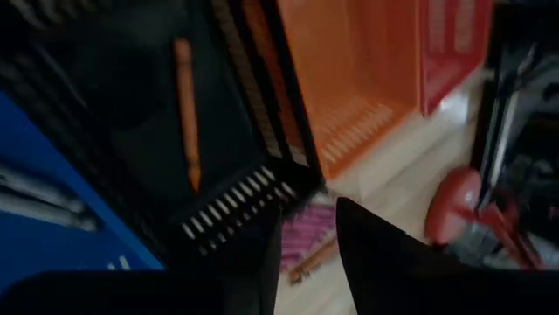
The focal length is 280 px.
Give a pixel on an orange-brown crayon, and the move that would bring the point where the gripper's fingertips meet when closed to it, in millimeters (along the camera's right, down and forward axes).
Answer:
[186,114], offset (-68, -45, 61)

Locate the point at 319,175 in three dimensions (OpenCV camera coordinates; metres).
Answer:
(0.023, 0.010, 0.178)

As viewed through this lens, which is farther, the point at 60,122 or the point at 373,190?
the point at 373,190

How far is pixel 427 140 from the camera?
1.277 ft

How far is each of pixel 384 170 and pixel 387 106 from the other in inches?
5.40

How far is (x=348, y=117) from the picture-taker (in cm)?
22.6

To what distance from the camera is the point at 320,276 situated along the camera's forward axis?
34.3cm

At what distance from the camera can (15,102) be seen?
0.393 feet

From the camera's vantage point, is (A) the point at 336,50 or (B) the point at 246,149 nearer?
(B) the point at 246,149

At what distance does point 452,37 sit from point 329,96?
143mm

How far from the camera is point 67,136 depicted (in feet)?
0.450

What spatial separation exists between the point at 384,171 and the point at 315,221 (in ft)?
0.386

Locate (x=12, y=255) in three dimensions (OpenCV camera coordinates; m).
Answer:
(-0.135, 0.049, 0.141)

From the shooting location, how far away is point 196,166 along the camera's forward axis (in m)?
0.186

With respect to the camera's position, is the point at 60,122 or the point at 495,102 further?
the point at 495,102

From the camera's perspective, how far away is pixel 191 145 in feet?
0.589

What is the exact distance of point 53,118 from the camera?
0.131 meters

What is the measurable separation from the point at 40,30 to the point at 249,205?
0.445ft
